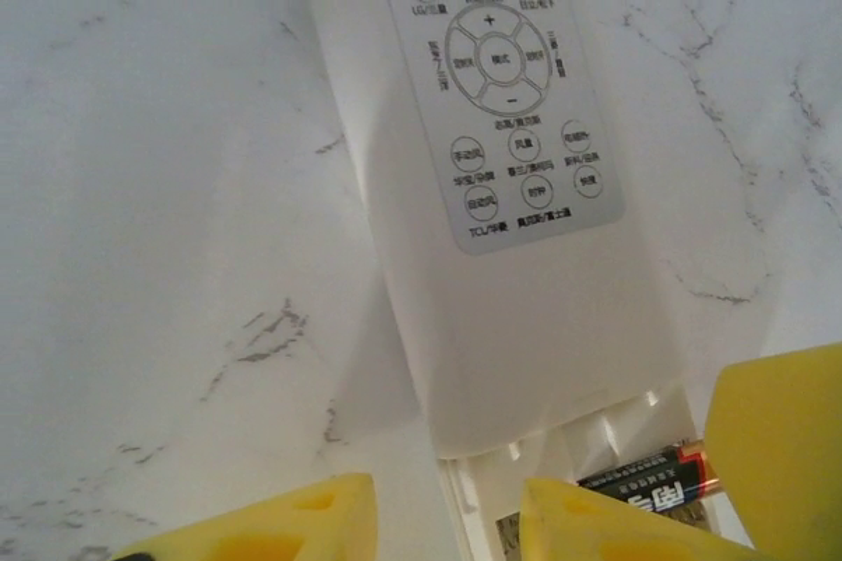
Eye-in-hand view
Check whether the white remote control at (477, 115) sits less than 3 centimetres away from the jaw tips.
No
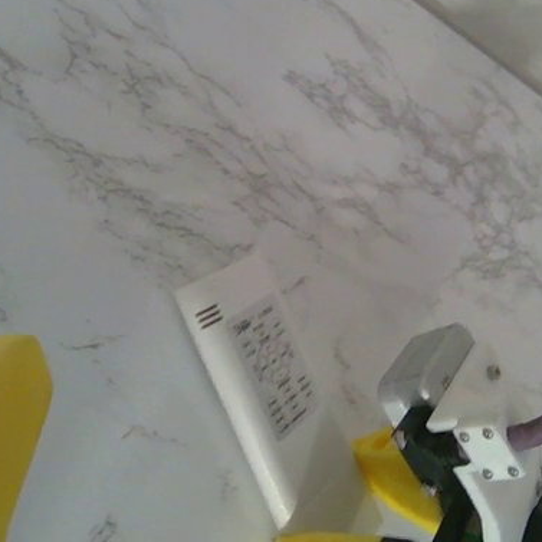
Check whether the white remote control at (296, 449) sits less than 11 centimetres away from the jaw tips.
No
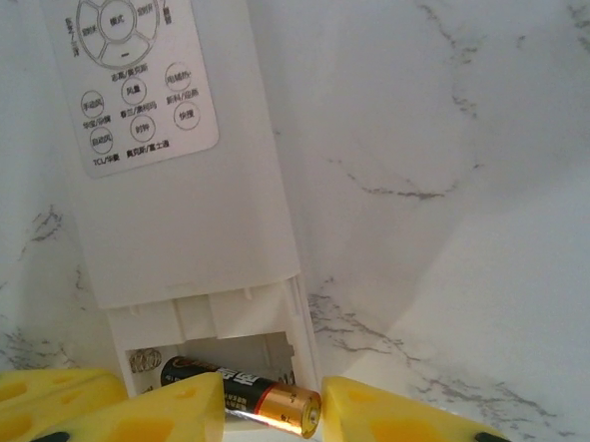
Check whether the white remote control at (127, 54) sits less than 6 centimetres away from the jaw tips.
No
